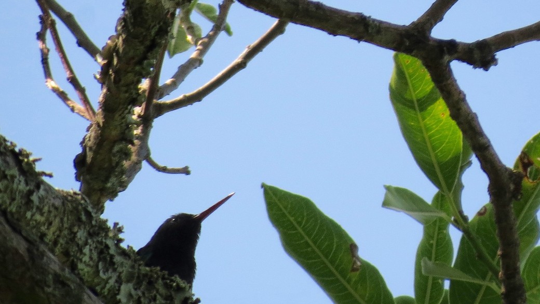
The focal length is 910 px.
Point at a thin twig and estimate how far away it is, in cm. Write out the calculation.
Position in the image: (224, 73)
Edges: (156, 116), (287, 22)
Apparent size = sqrt((287 - 156)^2 + (116 - 22)^2) = 161 px
Real size ≈ 7.2 cm
Distance from the camera = focal length * real size / apparent size = 910 * 7.2 / 161 = 40.7 cm
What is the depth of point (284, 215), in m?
0.318
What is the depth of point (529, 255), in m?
0.326
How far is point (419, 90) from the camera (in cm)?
31.9
